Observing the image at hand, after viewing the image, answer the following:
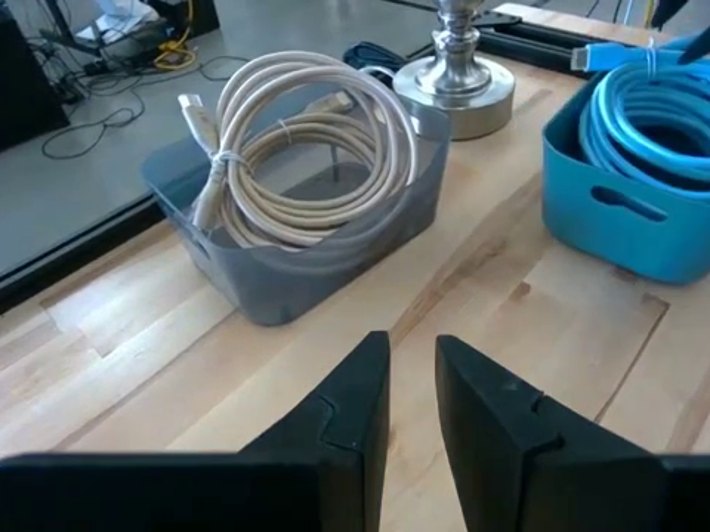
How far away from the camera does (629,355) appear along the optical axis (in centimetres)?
29.1

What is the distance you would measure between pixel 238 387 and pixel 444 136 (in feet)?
0.740

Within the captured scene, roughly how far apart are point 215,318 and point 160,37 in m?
3.143

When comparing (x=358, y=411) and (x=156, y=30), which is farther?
(x=156, y=30)

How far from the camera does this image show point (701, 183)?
28.4 centimetres

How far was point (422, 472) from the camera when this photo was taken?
0.829ft

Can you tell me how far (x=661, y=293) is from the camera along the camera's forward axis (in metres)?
0.324

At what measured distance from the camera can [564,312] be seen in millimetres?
318

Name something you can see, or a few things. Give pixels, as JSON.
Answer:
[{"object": "beige cable", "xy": [306, 163]}]

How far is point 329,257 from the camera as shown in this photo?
0.315 m

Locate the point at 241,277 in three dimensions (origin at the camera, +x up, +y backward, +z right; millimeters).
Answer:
(-7, -284, -66)

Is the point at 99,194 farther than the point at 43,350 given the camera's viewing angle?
Yes

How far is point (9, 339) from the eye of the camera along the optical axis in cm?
34.2

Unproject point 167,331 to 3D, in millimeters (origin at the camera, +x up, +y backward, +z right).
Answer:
(-46, -336, -130)

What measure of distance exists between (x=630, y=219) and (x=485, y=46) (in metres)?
0.403

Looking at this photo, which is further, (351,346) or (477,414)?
(351,346)

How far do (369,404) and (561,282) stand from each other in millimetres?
303

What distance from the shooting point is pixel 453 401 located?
0.286 ft
